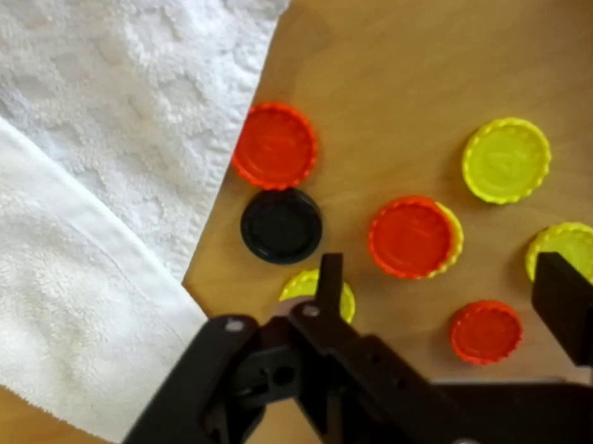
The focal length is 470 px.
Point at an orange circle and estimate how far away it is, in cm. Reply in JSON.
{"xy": [411, 237], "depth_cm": 18.3}
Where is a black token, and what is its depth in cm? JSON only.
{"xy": [281, 227], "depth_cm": 18.1}
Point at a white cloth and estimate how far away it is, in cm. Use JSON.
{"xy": [106, 145], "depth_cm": 16.4}
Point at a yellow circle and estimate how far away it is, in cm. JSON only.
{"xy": [456, 245], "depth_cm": 17.9}
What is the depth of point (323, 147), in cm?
17.2
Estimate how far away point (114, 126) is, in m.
0.159
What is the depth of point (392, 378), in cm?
8.9
